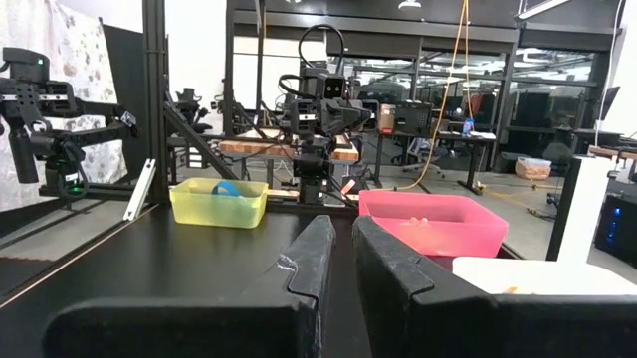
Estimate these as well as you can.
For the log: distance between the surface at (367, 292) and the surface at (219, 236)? Measured in 3D, the distance from the surface at (367, 292) to the surface at (219, 236) is 21.4 in.
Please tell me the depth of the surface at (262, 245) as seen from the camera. The range from the camera to the surface at (262, 245) is 22.4 in.
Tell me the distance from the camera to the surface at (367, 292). Relative to the camera, the surface at (367, 292) sits at a depth of 3.4 in.
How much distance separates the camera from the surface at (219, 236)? Judging by eye, the surface at (219, 236) is 23.2 in from the camera.
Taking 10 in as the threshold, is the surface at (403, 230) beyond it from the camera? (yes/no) Yes
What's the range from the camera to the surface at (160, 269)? The surface at (160, 269) appears at a camera distance of 18.4 in.
